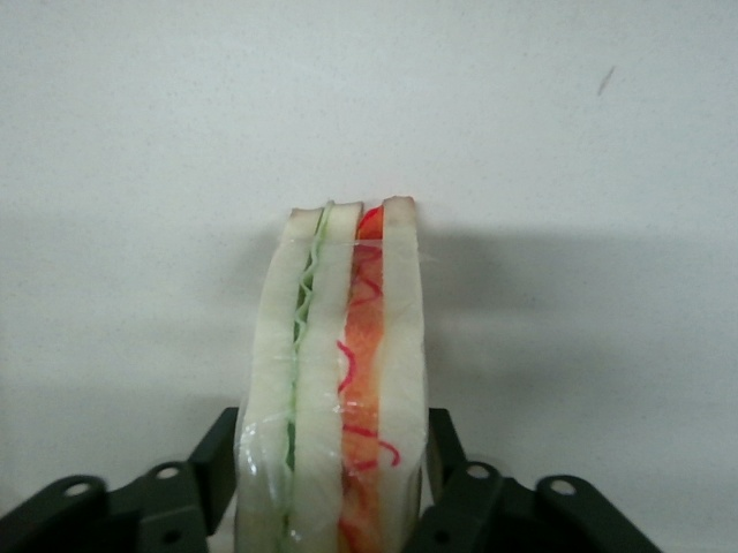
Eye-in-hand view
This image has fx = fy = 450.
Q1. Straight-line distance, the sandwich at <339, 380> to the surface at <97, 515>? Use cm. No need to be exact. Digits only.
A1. 6

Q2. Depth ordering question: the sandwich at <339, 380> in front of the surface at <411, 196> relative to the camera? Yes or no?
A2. Yes.

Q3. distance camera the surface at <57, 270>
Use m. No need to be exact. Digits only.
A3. 0.17

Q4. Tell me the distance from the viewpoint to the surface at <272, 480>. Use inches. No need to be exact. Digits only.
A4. 4

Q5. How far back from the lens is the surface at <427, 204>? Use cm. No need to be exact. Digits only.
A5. 16

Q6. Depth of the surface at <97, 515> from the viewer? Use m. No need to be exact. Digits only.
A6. 0.10

